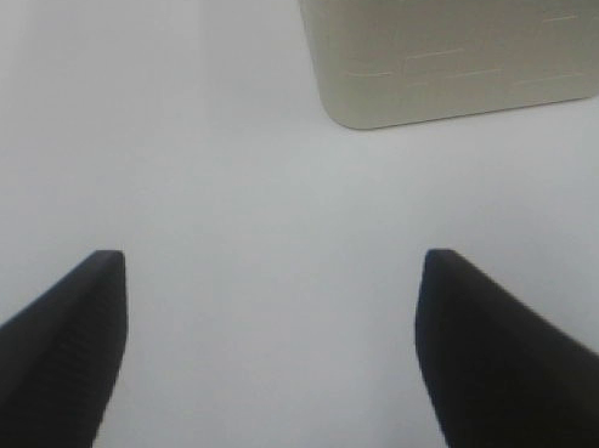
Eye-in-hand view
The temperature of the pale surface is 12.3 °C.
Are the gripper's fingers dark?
Yes, both gripper fingers are dark.
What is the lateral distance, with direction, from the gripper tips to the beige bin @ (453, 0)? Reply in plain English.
In the left-right direction, the beige bin @ (453, 0) is displaced from the claw by 106 mm right.
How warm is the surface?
The surface is at 12.3 °C.
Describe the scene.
A smooth, pale surface fills most of the view and is empty in the middle. Part of a beige, box-like object with a rounded corner sits at the top right. Two blurry, dark gripper fingers reach in from the bottom left and bottom right.
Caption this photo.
Gripper over a pale surface near a beige container
